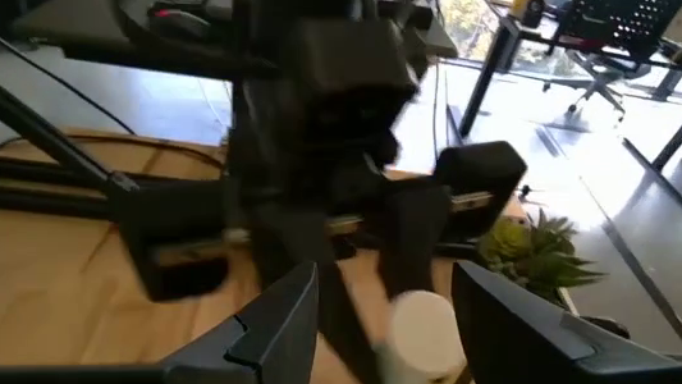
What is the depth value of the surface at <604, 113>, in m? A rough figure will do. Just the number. 3.30
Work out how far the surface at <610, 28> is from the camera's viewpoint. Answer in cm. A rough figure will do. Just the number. 183
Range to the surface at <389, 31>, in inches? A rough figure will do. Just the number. 7
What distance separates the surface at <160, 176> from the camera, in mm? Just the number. 575
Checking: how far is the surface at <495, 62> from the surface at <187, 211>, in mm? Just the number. 2442
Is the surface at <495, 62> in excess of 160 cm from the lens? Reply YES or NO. YES
